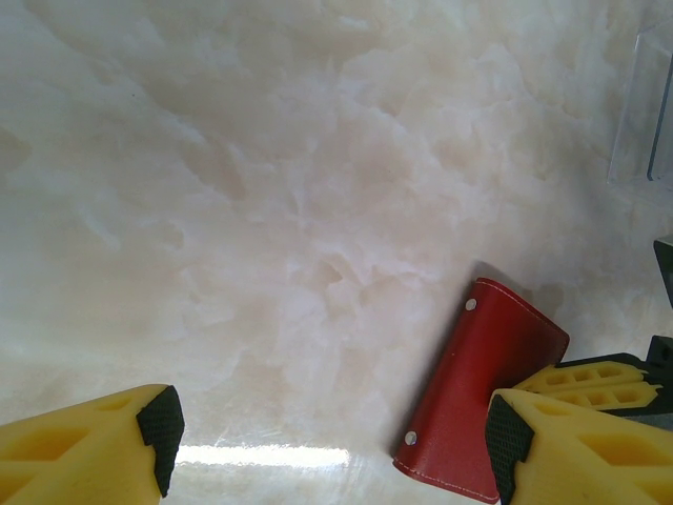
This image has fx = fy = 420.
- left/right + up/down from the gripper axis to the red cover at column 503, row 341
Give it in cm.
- right: 8.8 centimeters / down: 6.1 centimeters
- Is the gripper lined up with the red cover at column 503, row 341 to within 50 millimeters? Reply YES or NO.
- NO
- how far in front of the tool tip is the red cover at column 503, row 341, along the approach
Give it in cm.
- about 10.3 centimeters
